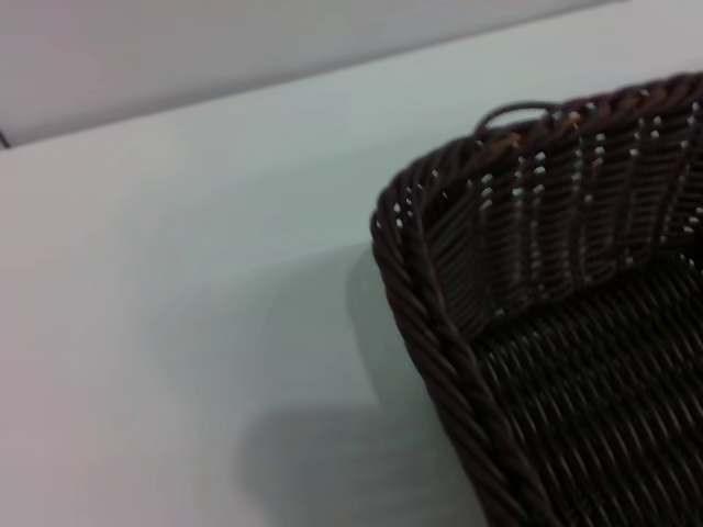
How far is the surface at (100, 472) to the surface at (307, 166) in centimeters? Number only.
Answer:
23.6
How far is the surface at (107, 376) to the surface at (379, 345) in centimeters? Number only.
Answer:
16.0
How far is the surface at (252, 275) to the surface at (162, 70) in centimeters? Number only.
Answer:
17.1
